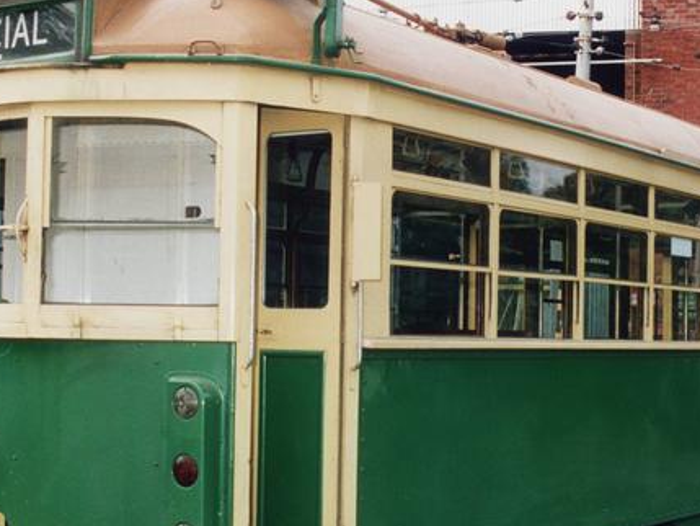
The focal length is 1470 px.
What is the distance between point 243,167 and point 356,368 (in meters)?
0.88

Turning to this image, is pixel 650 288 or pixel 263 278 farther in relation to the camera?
pixel 650 288

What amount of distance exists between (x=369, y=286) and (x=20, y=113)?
1.52 metres

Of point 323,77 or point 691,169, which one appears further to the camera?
point 691,169

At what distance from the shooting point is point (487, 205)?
6.30 m

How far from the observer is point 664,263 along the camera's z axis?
787cm

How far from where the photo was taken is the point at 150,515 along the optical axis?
18.0ft

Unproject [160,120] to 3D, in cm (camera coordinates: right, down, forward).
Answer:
(-72, -54, 560)

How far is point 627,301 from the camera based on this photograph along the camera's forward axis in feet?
24.7

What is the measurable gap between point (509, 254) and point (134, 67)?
190cm

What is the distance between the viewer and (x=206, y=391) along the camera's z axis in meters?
5.38

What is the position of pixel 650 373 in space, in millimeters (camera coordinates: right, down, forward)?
(1606, 589, 7817)

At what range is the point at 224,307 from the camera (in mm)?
5489

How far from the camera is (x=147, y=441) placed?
550 centimetres

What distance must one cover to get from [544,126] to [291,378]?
1862 mm

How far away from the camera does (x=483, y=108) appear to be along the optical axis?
6311mm

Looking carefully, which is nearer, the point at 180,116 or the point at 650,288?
the point at 180,116

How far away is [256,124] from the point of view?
5.57 metres

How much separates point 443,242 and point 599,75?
17.8 meters

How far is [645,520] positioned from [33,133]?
3.92 metres

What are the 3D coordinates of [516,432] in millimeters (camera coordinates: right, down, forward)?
(750, 761, 6597)
